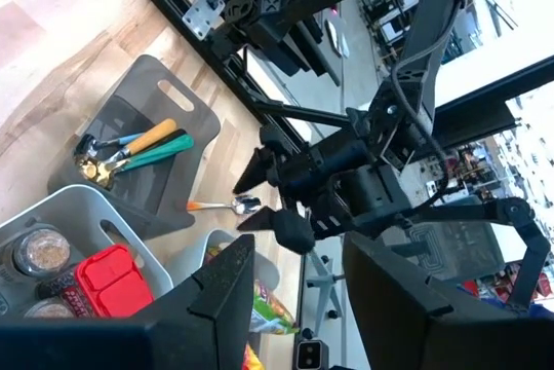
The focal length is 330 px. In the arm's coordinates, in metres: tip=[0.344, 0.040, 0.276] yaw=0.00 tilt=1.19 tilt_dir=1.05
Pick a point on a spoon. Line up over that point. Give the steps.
Spoon: at (222, 207)
Where the gripper would land: (0, 341)
Offset right in the image ≈ 0.222 m
Offset up in the image ≈ 0.227 m
Image right, in the arm's axes = (cos(yaw), sin(yaw)) = (cos(0.00), sin(0.00)) = (1.000, 0.000)
Image up, in the arm's axes = (-sin(yaw), cos(yaw)) = (0.000, 1.000)
Move = offset right × image right + offset up × image up = 0.222 × (1.000, 0.000) + 0.227 × (0.000, 1.000) = (0.222, 0.227) m
New position = tip + move = (0.344, 0.040) + (0.222, 0.227) = (0.566, 0.267) m
Length of the move = √(0.222² + 0.227²) = 0.318 m
Lined up already (within 0.02 m)? 0.318 ≥ 0.02, so no
